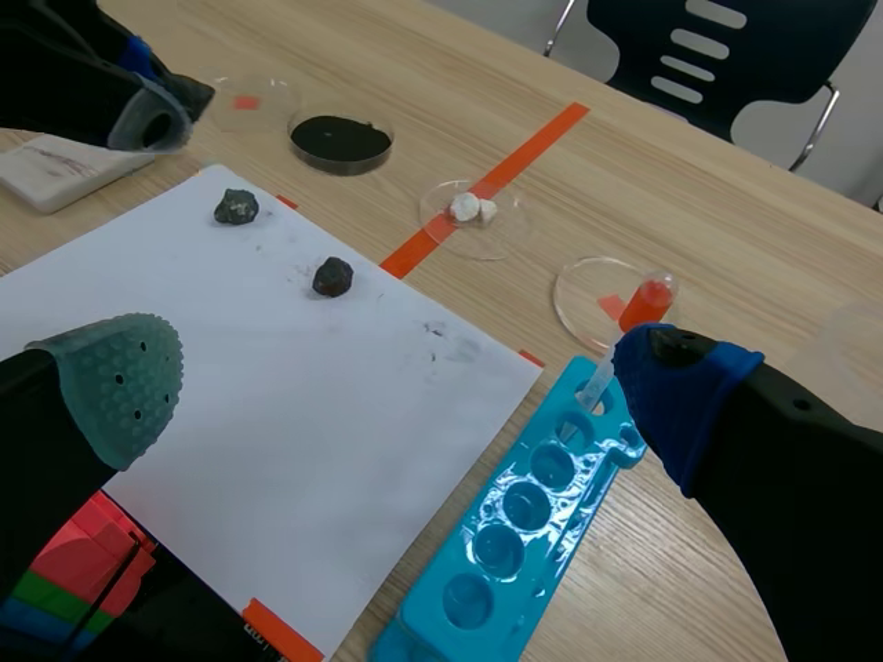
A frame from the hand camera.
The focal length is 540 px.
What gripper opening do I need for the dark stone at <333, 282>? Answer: Approximately 2.4cm.
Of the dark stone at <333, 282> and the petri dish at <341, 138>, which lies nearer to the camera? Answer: The dark stone.
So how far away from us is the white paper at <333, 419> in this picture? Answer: Approximately 30.9cm.
